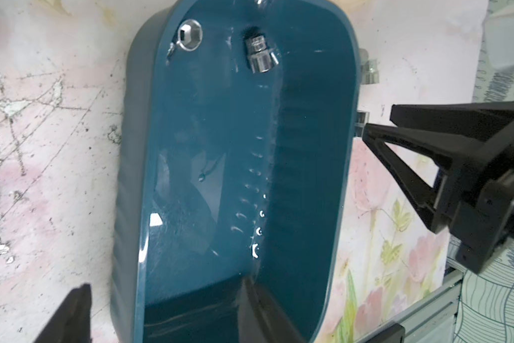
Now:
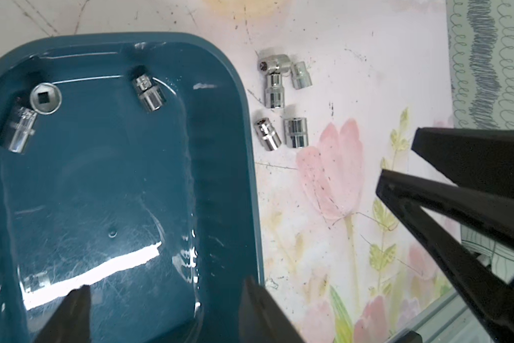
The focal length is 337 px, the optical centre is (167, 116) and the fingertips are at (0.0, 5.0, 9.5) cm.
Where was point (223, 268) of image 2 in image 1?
[288, 231]
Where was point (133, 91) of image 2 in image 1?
[245, 50]
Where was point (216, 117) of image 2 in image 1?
[321, 90]
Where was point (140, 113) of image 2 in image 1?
[244, 72]
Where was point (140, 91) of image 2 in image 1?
[252, 51]
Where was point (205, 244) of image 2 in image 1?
[274, 207]
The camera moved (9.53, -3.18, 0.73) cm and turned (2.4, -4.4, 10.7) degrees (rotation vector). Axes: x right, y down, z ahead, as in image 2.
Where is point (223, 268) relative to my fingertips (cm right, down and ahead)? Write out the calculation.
Match in image 1: (288, 231)
Lens distortion: small
Without the rotation = (288, 231) rotated by (-2.4, 4.4, -10.7) degrees = (342, 223)
Disparity in x = 342 - 223 = 119 px
Pixels from centre = 342 - 167 = 175 px
Depth = (focal length * move right - pixels from centre * move ahead) / disparity = (337 * 9.53 - 175 * 0.73) / 119 = (3211.61 - 127.75) / 119 = 3083.86 / 119 = 25.9 cm
Right of the camera ~ 4.3 cm
Down from the camera ~ 10.9 cm
From the fingertips = (right, down, depth) - fingertips = (4.3, 10.9, 25.9) - (0.0, 5.0, 9.5) = (4.3, 5.9, 16.4) cm
Would the fingertips close on that exact spot? no
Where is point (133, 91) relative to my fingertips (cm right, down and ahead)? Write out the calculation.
Match in image 1: (245, 50)
Lens distortion: small
Without the rotation = (245, 50) rotated by (-2.4, 4.4, -10.7) degrees = (259, 47)
Disparity in x = 259 - 133 = 126 px
Pixels from centre = 259 - 167 = 92 px
Depth = (focal length * move right - pixels from centre * move ahead) / disparity = (337 * 9.53 - 92 * 0.73) / 126 = (3211.61 - 67.16) / 126 = 3144.45 / 126 = 25.0 cm
Right of the camera = (x - centre x) * depth / focal length = (133 - 167) * 25.0 / 337 = -2.5 cm
Down from the camera = (y - centre y) * depth / focal length = (91 - 116) * 25.0 / 337 = -1.9 cm
From the fingertips = (right, down, depth) - fingertips = (-2.5, -1.9, 25.0) - (0.0, 5.0, 9.5) = (-2.5, -6.9, 15.5) cm
Would the fingertips close on that exact spot? no
